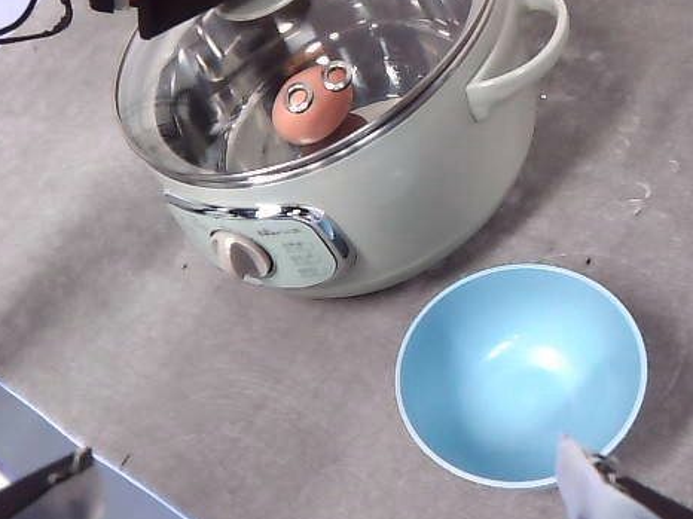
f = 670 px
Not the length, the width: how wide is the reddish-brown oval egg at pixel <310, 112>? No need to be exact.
44 millimeters.
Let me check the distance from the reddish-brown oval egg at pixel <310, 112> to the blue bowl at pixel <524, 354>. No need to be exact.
205 millimeters.
